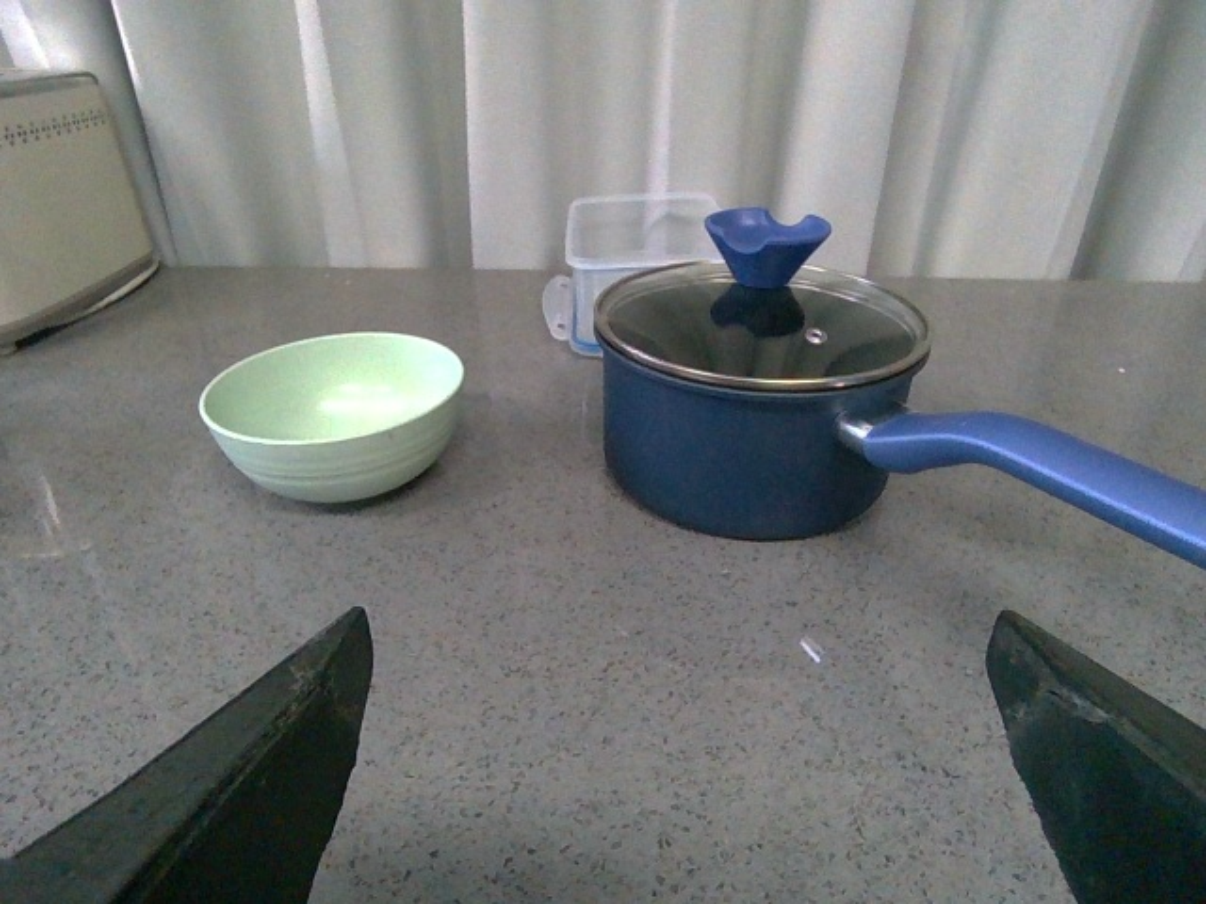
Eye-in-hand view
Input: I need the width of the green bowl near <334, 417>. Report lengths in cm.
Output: approximately 11.9 centimetres
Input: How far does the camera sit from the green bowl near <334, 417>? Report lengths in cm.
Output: approximately 44.8 centimetres
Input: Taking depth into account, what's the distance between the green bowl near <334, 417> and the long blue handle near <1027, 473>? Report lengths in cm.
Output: approximately 36.3 centimetres
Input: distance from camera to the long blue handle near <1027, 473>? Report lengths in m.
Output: approximately 0.259 metres
